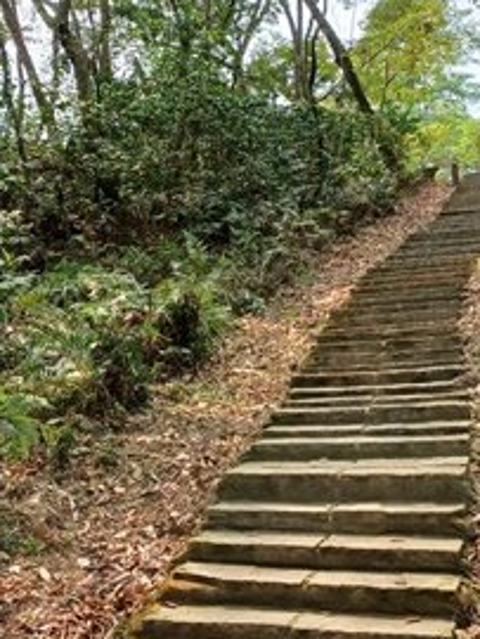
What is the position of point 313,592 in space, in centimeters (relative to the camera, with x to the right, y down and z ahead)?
(34, 128, 431)

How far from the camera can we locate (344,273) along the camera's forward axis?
37.0 feet

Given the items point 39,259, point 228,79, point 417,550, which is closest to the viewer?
point 417,550

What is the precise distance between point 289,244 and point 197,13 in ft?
24.1

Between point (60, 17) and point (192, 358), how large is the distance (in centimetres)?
880

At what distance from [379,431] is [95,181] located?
249 inches

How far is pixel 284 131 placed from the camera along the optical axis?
14.2m

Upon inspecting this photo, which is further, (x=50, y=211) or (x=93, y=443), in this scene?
(x=50, y=211)

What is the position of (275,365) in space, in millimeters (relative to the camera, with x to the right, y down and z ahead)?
(307, 391, 7845)

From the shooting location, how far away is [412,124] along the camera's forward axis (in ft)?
64.2

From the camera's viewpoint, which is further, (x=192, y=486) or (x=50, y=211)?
(x=50, y=211)

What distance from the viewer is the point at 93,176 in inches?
431

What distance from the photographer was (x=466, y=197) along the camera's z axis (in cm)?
1562

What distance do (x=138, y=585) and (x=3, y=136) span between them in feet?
22.4

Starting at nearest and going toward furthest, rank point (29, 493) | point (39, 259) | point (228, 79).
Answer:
point (29, 493) → point (39, 259) → point (228, 79)

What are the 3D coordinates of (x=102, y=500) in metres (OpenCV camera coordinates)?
(-0.87, 1.11, 5.53)

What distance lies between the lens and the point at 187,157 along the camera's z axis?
1200cm

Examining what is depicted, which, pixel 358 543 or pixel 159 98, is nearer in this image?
pixel 358 543

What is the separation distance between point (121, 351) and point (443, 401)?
2.47 metres

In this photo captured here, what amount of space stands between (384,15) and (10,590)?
73.6 feet

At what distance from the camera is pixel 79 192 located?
1094 centimetres

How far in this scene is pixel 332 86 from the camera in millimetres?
25893

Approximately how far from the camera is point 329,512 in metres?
4.94
